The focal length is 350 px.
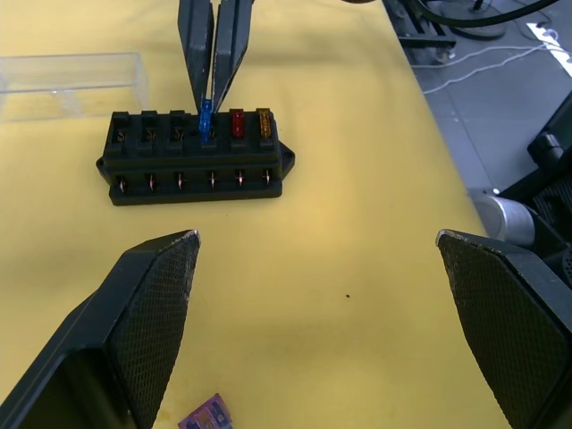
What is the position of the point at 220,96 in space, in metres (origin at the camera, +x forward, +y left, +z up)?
(0.173, 0.031, 0.058)

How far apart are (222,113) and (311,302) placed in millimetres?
109

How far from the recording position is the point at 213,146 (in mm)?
175

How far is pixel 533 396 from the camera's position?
0.063 m

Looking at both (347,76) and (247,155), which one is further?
(347,76)

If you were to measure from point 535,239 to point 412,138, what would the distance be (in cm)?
24.1

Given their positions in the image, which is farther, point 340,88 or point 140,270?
point 340,88

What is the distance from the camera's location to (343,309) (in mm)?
163

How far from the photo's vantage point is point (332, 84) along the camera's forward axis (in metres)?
0.264

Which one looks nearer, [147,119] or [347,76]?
[147,119]

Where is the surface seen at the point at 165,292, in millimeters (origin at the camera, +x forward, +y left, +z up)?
(76, 25, -17)

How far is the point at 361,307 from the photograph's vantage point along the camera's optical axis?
164mm

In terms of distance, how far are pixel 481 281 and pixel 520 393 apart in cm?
2.3

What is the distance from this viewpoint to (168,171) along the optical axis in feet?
0.585

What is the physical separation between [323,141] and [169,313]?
172 mm

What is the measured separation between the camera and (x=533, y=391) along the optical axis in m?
0.063

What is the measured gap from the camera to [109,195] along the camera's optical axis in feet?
0.604

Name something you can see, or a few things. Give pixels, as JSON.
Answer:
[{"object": "clear cover", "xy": [71, 82]}]
